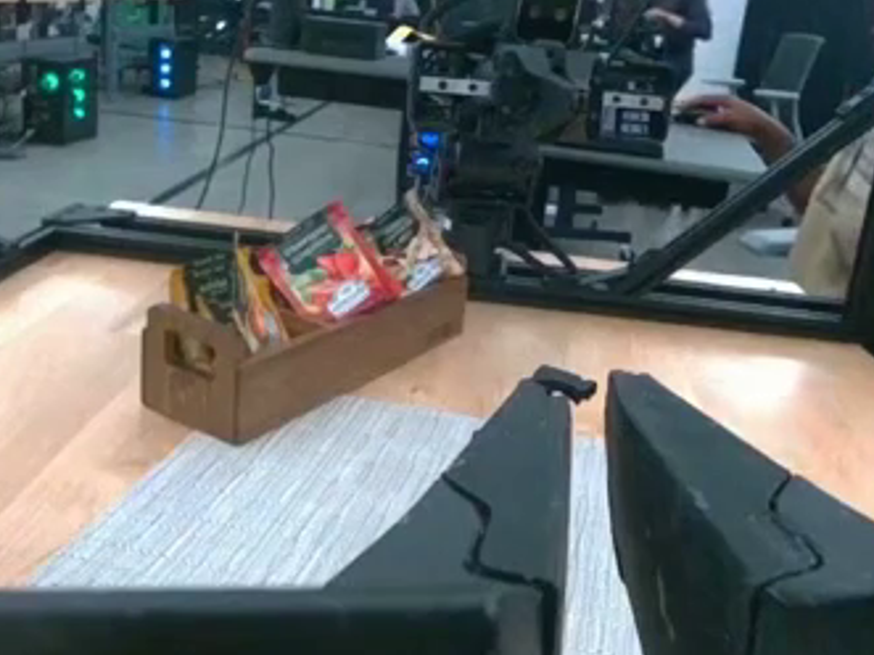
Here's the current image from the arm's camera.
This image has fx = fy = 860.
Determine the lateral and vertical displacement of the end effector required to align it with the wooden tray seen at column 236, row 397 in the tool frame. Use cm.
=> left: 15.2, down: 17.8
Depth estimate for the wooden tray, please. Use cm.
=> 46.0
